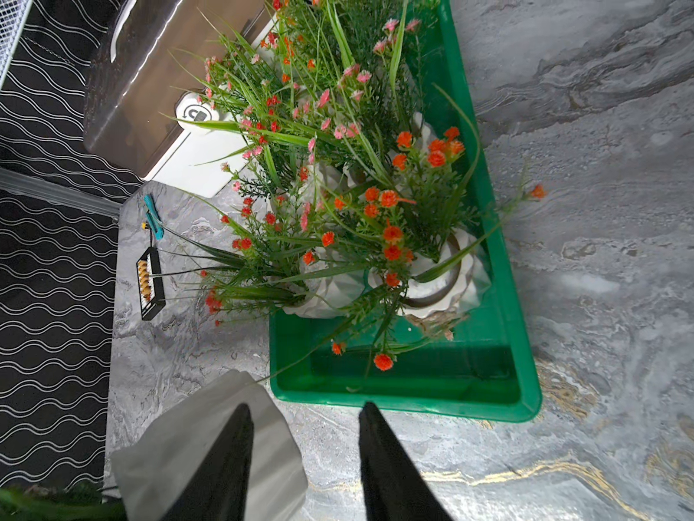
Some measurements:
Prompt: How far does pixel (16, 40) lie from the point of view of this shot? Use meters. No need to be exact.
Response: 0.31 meters

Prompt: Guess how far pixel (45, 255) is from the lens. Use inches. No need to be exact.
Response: 26 inches

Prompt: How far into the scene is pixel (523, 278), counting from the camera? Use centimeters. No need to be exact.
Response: 28 centimeters

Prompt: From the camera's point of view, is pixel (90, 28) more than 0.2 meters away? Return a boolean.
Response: true

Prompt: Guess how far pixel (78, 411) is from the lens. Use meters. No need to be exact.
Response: 0.63 meters

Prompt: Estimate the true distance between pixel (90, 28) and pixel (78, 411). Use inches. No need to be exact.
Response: 30 inches

